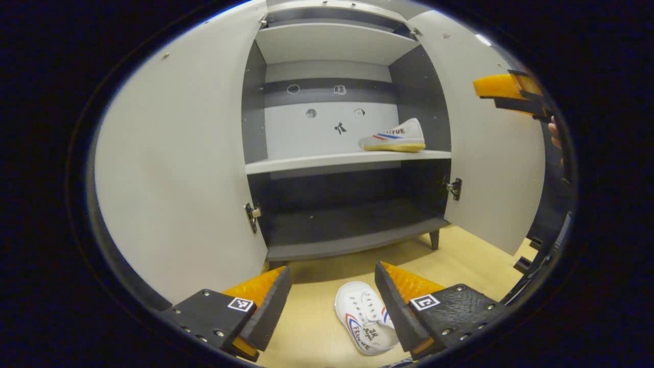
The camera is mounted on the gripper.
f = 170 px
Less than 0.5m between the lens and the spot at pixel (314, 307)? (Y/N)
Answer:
Y
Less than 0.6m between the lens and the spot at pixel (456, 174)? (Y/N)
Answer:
Y
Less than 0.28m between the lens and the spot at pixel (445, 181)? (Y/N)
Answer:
N
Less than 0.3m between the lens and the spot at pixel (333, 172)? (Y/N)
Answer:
N
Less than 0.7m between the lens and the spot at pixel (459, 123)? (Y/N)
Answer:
Y
